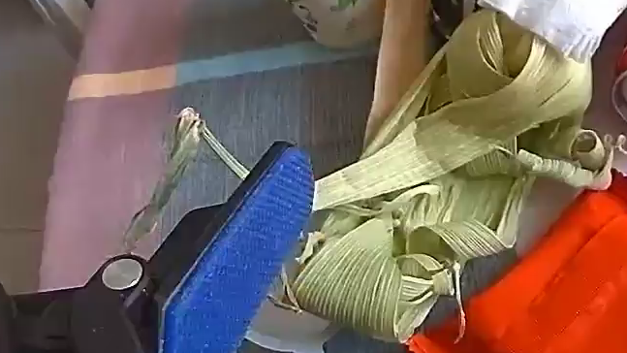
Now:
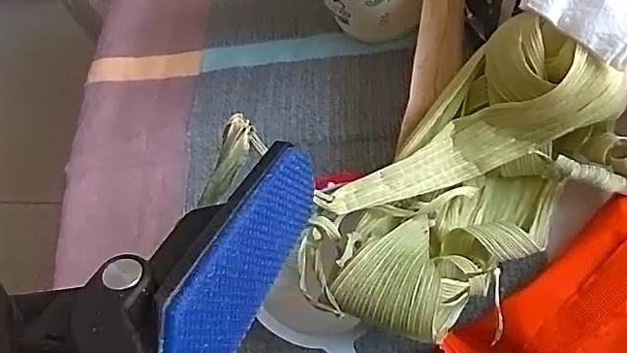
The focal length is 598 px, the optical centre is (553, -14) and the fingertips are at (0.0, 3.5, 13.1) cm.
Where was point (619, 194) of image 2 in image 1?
[588, 189]
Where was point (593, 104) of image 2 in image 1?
[555, 97]
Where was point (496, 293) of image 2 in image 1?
[458, 290]
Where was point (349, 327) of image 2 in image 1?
[319, 328]
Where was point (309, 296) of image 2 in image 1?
[274, 297]
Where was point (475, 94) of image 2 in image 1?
[438, 93]
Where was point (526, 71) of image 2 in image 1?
[485, 67]
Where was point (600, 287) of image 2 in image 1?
[570, 284]
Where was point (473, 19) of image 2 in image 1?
[439, 21]
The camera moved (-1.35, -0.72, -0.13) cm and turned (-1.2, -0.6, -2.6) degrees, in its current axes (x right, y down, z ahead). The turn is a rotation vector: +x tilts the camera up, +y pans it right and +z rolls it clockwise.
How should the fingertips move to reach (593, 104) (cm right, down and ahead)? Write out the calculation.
Same point in image 1: (555, 97)
Lens distortion: small
With the camera's turn undone = (555, 97) rotated by (1.2, 0.6, 2.6) degrees = (557, 84)
Parallax in x = 557 - 593 = -36 px
Pixels from centre = 557 - 553 = 4 px
Depth = (focal length × move right - pixels from centre × move ahead) / parallax = (598 × (-1.35) - 4 × (-0.13)) / (-36) = (-807.3 - (-0.52)) / (-36) = -806.78 / (-36) = 22.4 cm
Right of the camera = (x - centre x) × depth / focal length = (593 - 553) × 22.4 / 598 = 1.5 cm
Down from the camera = (y - centre y) × depth / focal length = (104 - (-14)) × 22.4 / 598 = 4.4 cm
From the fingertips = (right, down, depth) - fingertips = (1.5, 4.4, 22.4) - (0.0, 3.5, 13.1) = (1.5, 0.9, 9.3) cm
Would the fingertips close on that exact spot? no
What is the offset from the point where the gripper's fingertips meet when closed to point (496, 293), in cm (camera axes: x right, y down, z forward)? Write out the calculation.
Same point in image 1: (458, 290)
Lens distortion: too large to triangulate
Depth by eye ≈ 18.8 cm
Right of the camera ≈ -2.0 cm
Down from the camera ≈ 10.7 cm
From the fingertips = (right, down, depth) - fingertips = (-2.0, 10.7, 18.8) - (0.0, 3.5, 13.1) = (-2.0, 7.2, 5.7) cm
Would the fingertips close on that exact spot? no
